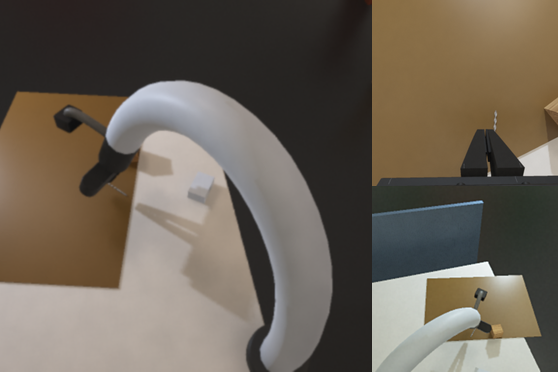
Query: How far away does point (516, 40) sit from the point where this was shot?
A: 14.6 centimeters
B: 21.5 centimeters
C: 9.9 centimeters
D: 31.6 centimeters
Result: A
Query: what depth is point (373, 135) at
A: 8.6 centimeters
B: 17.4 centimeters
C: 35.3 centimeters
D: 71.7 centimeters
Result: B
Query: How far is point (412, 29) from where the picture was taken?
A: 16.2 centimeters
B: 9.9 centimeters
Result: A
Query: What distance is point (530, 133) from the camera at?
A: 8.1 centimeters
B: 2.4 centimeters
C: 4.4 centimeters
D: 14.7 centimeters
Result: D
